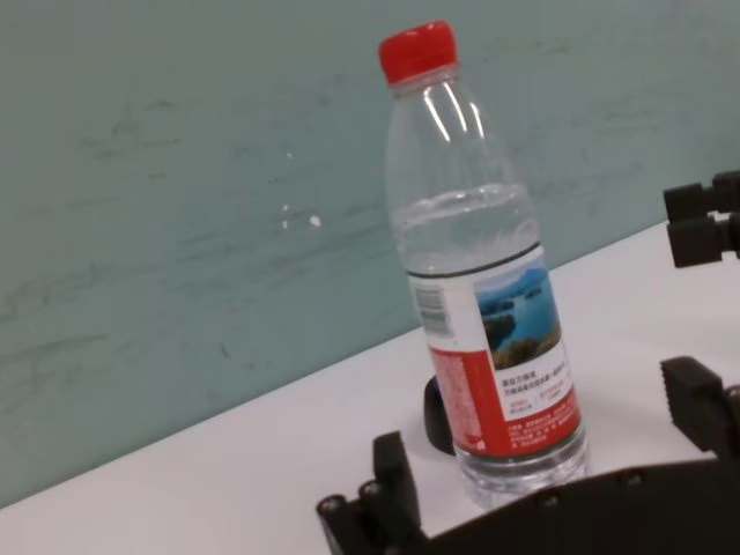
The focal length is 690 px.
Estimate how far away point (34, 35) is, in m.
0.473
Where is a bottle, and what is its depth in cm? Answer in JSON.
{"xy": [464, 222], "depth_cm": 28.6}
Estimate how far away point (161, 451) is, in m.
0.519
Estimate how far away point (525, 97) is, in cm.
66.1
